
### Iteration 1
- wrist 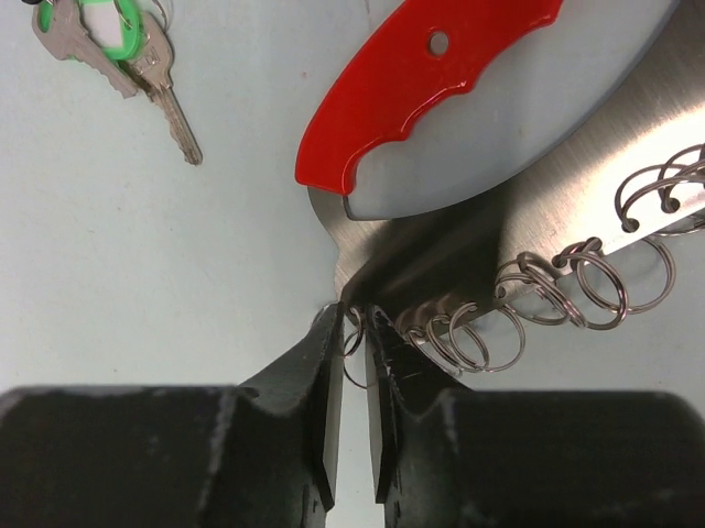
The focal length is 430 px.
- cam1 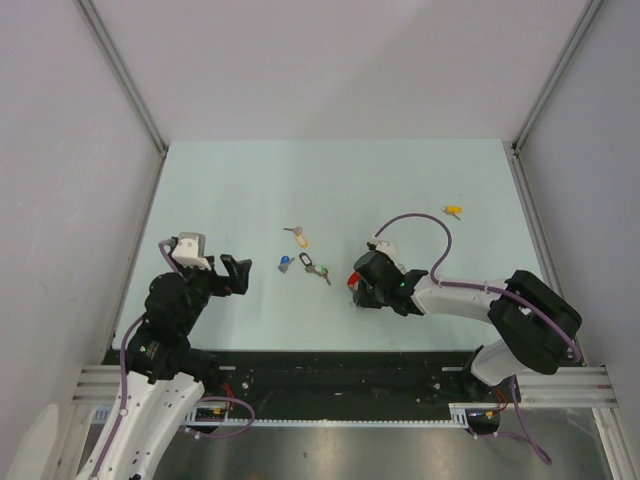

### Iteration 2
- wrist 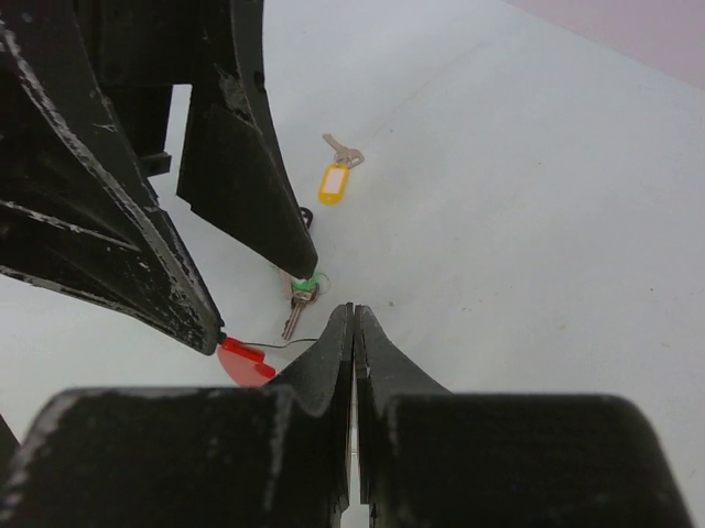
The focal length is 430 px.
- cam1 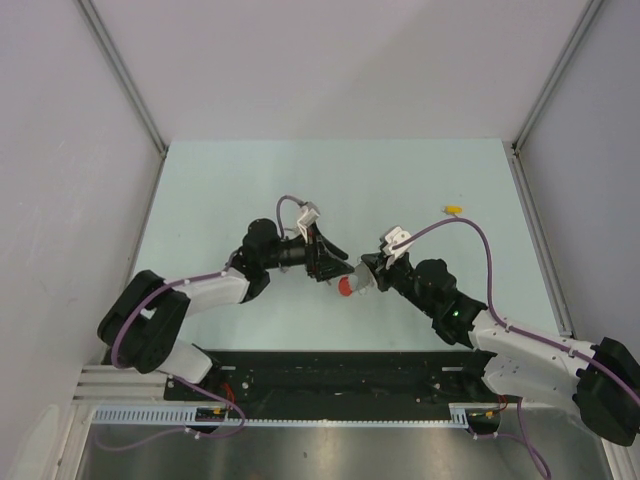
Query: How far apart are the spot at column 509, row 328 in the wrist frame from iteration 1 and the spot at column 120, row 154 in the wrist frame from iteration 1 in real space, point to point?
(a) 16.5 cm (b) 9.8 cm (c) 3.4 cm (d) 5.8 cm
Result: a

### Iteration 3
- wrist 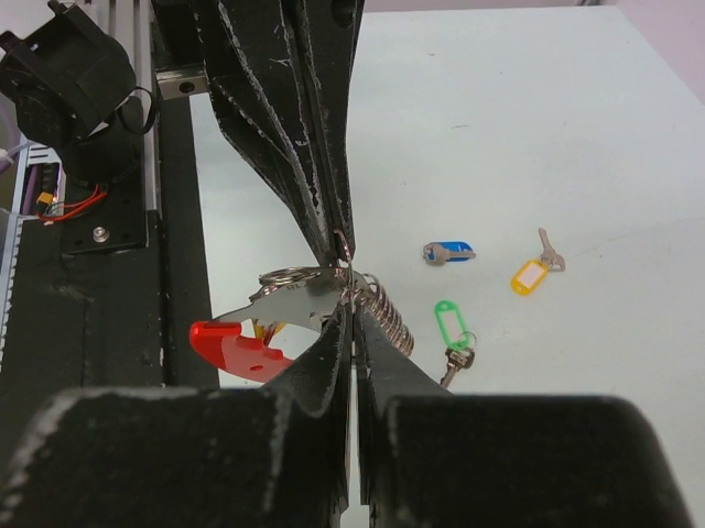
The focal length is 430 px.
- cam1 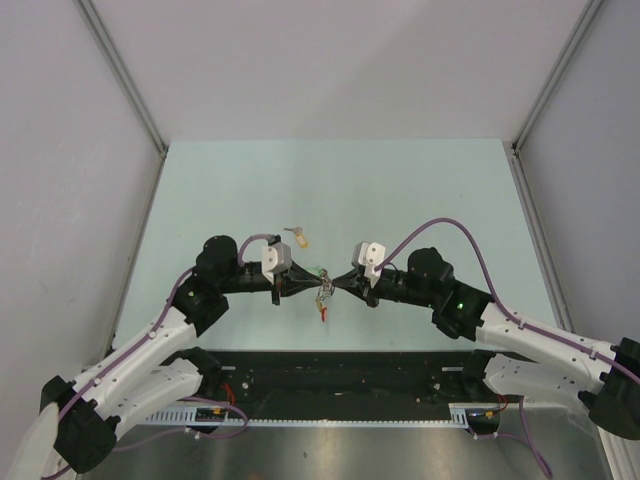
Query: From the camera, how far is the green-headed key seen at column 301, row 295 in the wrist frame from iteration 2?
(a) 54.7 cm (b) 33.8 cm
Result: b
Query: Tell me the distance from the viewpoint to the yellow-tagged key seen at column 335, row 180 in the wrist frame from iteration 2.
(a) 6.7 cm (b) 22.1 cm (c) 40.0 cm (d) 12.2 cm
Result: c
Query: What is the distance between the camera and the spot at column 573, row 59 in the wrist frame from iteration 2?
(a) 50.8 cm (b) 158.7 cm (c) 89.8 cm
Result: a
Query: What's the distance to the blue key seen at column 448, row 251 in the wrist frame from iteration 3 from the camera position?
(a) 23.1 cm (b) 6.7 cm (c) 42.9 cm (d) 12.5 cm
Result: c
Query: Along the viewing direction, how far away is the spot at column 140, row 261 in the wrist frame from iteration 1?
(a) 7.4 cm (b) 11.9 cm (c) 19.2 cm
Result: c
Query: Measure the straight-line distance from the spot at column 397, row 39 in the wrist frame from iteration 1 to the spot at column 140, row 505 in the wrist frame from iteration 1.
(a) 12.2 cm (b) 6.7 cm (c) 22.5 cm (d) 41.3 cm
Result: a
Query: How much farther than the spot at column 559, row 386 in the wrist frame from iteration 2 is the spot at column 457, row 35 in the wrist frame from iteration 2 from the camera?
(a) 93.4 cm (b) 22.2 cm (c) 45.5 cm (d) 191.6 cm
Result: b
